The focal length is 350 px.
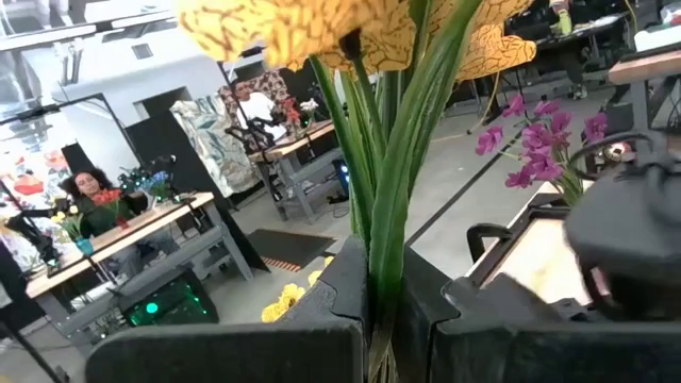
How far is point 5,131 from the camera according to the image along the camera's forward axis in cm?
278.6

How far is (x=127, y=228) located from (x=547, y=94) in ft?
15.228

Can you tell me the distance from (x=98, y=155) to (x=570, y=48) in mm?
4826

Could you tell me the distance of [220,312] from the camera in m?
2.792

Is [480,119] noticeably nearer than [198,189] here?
No

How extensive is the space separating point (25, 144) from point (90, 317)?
64.37 inches

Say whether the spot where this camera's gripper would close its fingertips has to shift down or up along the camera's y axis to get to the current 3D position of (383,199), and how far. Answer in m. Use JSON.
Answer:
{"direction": "up", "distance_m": 0.018}

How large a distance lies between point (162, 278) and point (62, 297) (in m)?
0.635

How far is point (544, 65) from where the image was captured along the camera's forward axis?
12.658ft

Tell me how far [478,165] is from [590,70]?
1632 millimetres

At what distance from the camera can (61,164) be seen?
2.968m

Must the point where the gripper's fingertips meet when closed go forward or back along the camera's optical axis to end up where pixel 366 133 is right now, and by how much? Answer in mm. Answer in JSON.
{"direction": "back", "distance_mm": 20}

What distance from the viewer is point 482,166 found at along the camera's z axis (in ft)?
11.383

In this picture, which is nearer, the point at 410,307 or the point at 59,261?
the point at 410,307

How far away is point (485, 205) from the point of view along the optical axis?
2.732 m

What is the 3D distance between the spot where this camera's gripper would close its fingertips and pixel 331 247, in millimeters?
3039

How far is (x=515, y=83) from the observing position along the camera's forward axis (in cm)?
435.1

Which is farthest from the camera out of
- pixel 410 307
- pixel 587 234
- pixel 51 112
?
pixel 51 112

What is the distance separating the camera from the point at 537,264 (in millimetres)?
634

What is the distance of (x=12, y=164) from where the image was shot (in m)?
2.802

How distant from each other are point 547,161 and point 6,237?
11.939ft

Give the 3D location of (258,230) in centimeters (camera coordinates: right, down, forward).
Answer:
(-105.4, 43.6, 424.1)

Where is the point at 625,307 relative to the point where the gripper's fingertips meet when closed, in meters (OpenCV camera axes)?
(0.148, 0.045, 0.082)

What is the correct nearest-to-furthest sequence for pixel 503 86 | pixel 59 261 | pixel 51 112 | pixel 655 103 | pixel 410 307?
pixel 410 307, pixel 655 103, pixel 59 261, pixel 51 112, pixel 503 86

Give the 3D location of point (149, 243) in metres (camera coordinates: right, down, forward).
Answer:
(-1.696, 0.421, 2.989)

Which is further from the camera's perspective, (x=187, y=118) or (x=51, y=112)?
(x=187, y=118)

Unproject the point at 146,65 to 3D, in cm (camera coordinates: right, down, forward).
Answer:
(-210.0, -137.7, 363.1)
